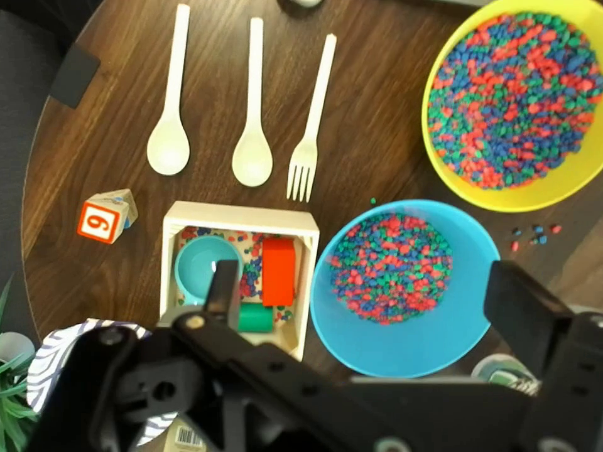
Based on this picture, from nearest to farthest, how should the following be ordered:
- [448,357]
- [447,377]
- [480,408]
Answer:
[480,408] → [448,357] → [447,377]

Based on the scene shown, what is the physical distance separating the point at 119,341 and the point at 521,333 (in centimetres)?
11.3

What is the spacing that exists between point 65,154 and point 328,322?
294 millimetres

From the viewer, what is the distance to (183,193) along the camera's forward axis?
0.438 metres

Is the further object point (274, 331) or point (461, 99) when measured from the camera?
point (274, 331)

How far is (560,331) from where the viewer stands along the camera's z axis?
4.93 inches

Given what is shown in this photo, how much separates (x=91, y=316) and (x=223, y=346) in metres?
0.417

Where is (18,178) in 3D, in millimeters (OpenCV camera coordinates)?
(-659, -110, 1038)

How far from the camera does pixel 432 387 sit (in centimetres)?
9.6

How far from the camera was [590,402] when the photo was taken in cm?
8.4

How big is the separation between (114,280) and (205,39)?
0.816 ft

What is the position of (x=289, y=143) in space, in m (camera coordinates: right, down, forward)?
(-0.011, -0.078, 0.435)

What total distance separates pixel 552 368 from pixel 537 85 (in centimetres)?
39.3

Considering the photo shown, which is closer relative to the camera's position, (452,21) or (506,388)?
(506,388)

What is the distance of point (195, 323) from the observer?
112 mm

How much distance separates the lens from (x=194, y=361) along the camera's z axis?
0.345ft

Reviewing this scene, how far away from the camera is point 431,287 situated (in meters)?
0.477

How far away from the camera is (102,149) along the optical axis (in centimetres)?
41.9

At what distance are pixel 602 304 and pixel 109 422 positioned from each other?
57.4 centimetres

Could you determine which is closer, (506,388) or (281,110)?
(506,388)

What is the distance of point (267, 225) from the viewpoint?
0.401 m

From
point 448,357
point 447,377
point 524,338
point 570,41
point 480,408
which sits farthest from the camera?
point 447,377

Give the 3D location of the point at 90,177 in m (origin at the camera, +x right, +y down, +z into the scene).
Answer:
(-0.200, -0.046, 0.425)
